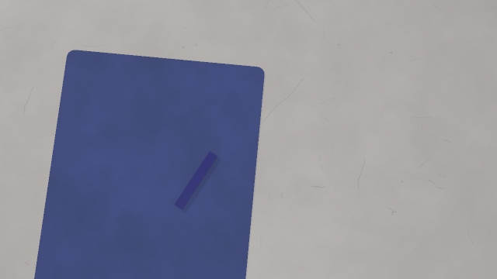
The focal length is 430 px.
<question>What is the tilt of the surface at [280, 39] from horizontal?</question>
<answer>0°.</answer>
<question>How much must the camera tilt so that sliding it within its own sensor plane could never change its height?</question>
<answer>7°.</answer>
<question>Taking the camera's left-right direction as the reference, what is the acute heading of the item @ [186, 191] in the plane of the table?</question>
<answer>57°.</answer>
